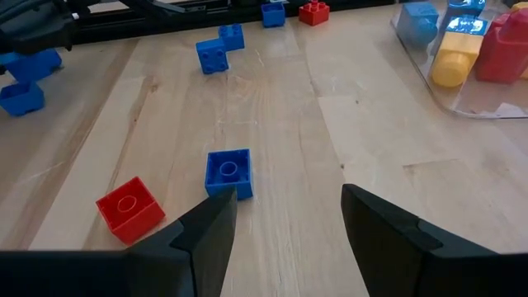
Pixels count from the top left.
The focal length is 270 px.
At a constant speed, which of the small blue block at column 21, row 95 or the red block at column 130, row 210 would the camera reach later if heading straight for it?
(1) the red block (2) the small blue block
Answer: 2
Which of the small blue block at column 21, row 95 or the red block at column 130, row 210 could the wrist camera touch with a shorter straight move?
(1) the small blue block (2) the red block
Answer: 2
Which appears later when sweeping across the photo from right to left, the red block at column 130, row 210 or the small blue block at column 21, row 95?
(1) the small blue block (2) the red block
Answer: 1
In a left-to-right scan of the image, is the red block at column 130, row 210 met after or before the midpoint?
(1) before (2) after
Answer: 1
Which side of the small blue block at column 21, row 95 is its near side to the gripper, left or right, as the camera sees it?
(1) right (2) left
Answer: 1
